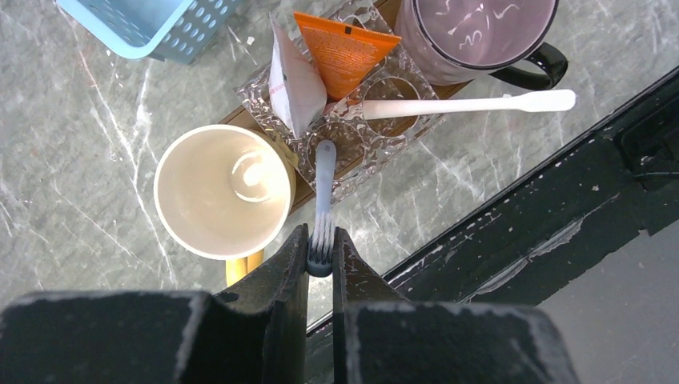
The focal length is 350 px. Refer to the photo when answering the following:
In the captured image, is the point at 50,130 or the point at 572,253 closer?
the point at 50,130

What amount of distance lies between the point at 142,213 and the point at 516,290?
0.38m

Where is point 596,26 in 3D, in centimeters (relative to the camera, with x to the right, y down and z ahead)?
(24.0, -15.7, 31.8)

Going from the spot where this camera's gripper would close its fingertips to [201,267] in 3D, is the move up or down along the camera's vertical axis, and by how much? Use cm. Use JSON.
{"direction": "down", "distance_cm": 5.6}

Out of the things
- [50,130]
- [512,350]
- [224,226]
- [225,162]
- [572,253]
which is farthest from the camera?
[572,253]

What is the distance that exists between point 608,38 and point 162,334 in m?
0.43

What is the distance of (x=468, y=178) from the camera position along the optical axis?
33.8 cm

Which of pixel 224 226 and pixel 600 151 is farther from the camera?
pixel 600 151

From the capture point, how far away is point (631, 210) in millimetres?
345

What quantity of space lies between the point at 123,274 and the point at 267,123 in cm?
24.5

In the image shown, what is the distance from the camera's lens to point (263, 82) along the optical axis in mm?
213

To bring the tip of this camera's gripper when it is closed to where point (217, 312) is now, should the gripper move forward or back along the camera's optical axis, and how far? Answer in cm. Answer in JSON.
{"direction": "back", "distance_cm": 11.5}

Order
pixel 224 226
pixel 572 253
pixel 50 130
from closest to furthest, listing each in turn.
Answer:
pixel 224 226 → pixel 50 130 → pixel 572 253

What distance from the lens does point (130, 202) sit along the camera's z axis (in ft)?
1.08

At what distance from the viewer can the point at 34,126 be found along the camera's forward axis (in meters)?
0.32

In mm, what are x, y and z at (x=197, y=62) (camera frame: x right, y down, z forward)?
(-128, -119, 312)

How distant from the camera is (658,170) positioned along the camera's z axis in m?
0.33

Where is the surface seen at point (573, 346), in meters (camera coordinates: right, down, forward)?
(0.254, 0.164, 0.370)

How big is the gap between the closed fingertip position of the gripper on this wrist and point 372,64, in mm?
89

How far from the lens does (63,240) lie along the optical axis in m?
0.34

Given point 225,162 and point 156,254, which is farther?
point 156,254

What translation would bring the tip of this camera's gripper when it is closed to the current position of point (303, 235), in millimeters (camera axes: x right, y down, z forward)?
(-7, -2, -22)

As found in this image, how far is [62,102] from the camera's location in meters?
0.31

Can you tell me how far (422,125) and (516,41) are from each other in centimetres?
8.5

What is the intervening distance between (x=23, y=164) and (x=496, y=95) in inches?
17.72

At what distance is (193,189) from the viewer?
0.775ft

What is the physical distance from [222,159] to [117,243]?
16.1 cm
